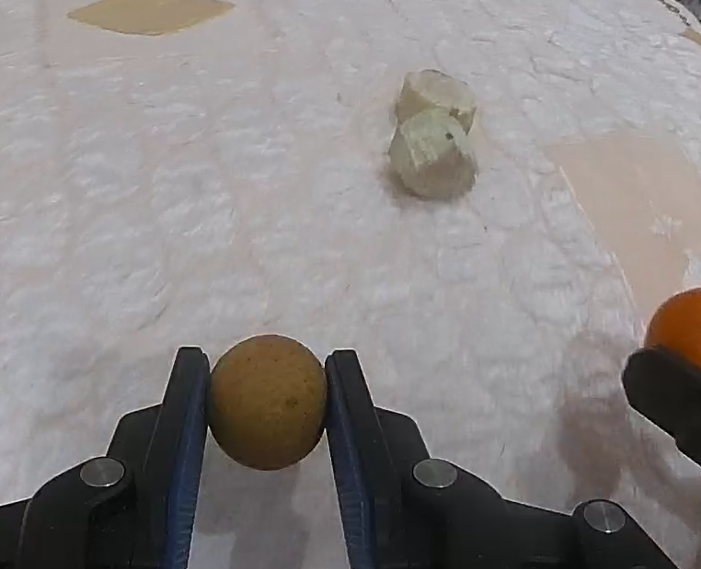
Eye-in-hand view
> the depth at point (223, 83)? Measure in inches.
8.4
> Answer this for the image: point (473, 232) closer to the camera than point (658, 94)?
yes
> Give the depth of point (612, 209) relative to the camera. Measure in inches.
9.0
